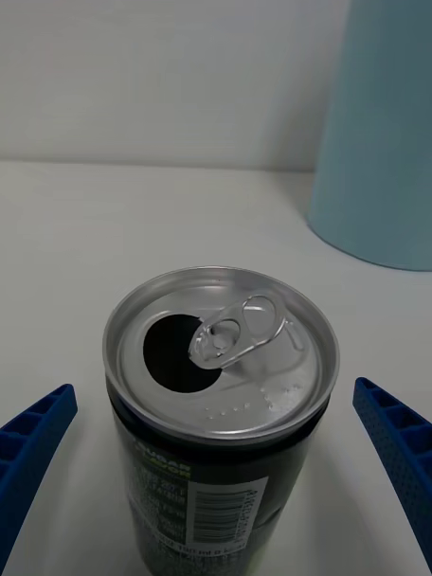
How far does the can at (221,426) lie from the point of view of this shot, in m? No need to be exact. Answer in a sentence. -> The range from the camera to the can at (221,426) is 0.07 m.
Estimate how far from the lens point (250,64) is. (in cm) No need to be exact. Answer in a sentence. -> The estimated depth of point (250,64) from the camera is 39 cm.
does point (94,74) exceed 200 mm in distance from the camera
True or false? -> True.
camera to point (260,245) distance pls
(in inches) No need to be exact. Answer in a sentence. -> In camera coordinates, point (260,245) has a depth of 12 in.
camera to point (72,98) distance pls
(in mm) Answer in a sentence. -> From the lens, point (72,98) is about 401 mm away.
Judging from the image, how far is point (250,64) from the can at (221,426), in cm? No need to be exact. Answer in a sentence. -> The vector from point (250,64) to the can at (221,426) has a length of 41 cm.
